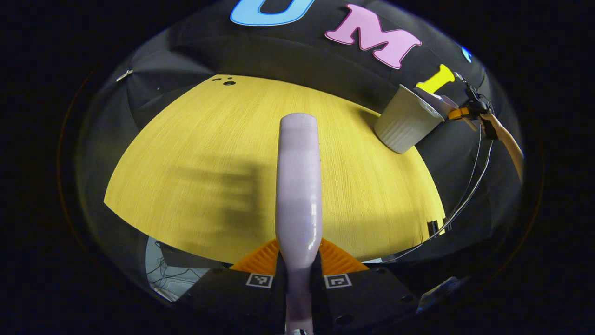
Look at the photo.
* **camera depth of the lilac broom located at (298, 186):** 113 mm
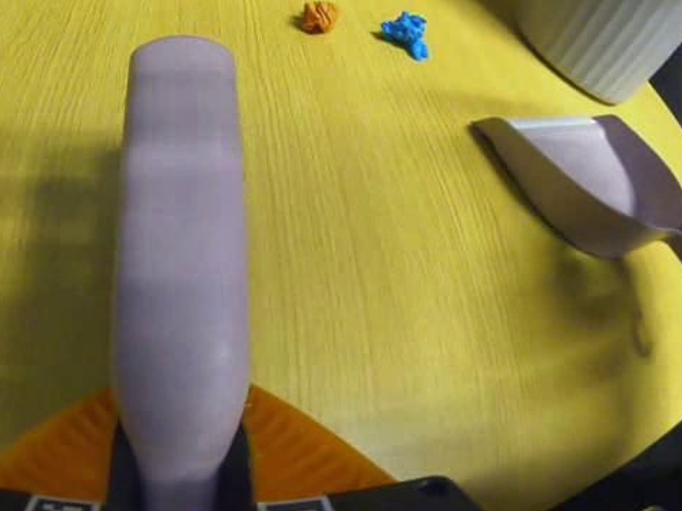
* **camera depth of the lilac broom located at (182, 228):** 110 mm
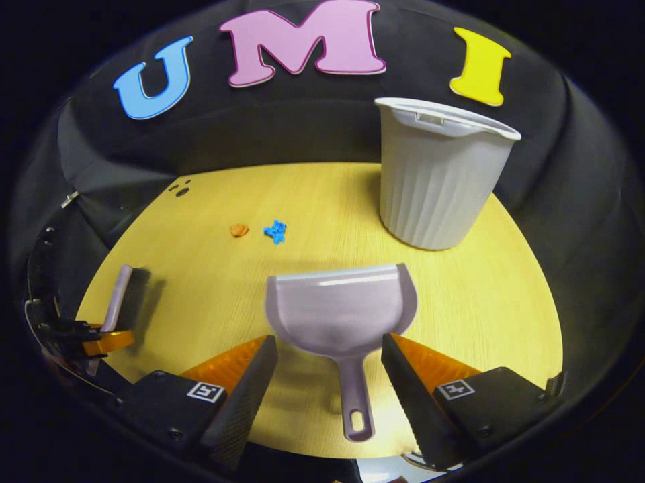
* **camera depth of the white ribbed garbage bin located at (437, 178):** 237 mm
